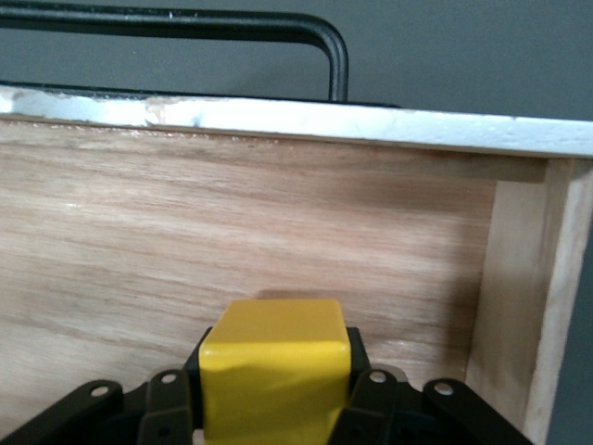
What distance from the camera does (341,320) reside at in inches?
5.06

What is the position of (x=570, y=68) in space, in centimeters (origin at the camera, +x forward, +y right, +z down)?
(24.7, 18.9, -10.8)

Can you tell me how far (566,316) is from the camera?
12.1cm

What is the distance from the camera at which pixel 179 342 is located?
0.605 feet

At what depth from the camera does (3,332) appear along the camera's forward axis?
192 millimetres

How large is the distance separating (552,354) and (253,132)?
0.413 feet

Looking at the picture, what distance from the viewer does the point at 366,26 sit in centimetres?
25.0

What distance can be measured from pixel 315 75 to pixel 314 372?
0.215 meters

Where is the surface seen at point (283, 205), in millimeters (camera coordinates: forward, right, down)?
(170, -8, -9)

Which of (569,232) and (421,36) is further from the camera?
(421,36)

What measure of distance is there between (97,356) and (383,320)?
5.96 inches

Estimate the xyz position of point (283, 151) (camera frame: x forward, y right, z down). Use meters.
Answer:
(0.129, -0.005, -0.026)

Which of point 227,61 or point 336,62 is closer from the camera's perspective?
point 336,62

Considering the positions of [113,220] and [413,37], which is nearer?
[113,220]

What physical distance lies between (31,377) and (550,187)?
26.4cm

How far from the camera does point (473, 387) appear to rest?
0.171 m

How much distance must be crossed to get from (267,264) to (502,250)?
10.6cm

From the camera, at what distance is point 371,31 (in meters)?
0.250

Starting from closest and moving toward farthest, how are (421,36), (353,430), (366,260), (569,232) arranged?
(353,430)
(569,232)
(366,260)
(421,36)

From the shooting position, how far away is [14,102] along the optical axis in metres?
0.108

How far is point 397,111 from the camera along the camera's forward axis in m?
0.097

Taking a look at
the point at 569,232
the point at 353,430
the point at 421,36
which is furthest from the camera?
the point at 421,36

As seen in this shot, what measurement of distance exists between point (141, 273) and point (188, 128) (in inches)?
4.02
